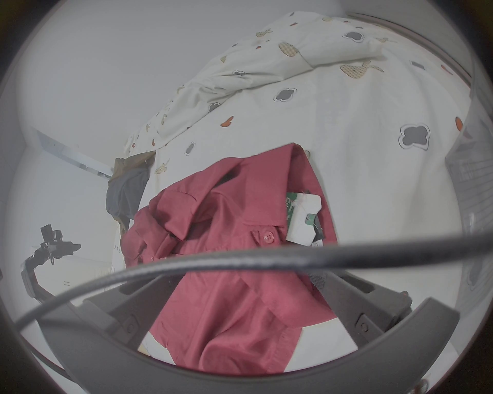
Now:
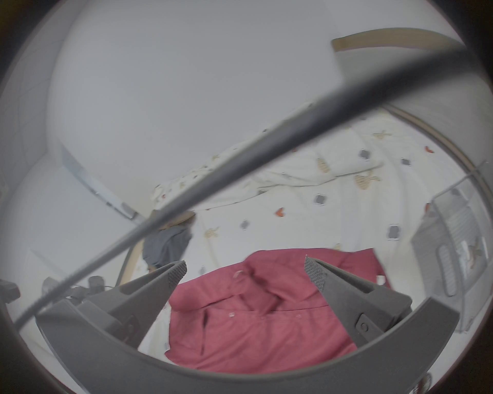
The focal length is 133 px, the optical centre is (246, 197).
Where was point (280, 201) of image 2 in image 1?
[232, 110]
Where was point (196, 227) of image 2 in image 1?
[153, 167]
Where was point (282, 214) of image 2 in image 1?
[230, 123]
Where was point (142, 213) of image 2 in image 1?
hidden
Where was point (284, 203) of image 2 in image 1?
[237, 110]
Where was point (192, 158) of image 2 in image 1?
[157, 96]
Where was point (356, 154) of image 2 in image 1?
[341, 35]
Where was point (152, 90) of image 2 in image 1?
out of view
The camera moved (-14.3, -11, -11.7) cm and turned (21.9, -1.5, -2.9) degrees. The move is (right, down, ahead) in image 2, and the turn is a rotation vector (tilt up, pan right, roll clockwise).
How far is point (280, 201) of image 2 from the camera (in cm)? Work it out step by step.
In image 1: (232, 110)
Lens distortion: too large to triangulate
Estimated depth ~ 47.9 cm
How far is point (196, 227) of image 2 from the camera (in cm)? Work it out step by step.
In image 1: (153, 167)
Lens distortion: too large to triangulate
Estimated depth ~ 67.9 cm
